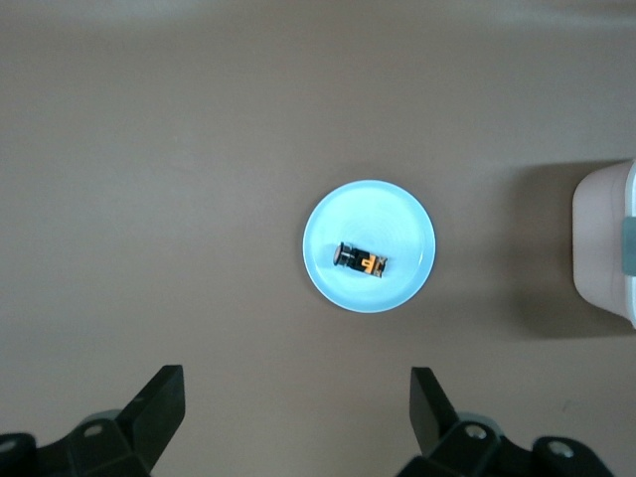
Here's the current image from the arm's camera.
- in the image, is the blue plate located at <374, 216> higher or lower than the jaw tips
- The blue plate located at <374, 216> is higher in the image.
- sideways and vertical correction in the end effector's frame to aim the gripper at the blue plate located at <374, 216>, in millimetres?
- It's 85 millimetres right and 66 millimetres up.
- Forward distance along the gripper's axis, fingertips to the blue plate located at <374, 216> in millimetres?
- Something like 396 millimetres.
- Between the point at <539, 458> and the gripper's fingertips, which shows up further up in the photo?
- The gripper's fingertips are further up in the photo.
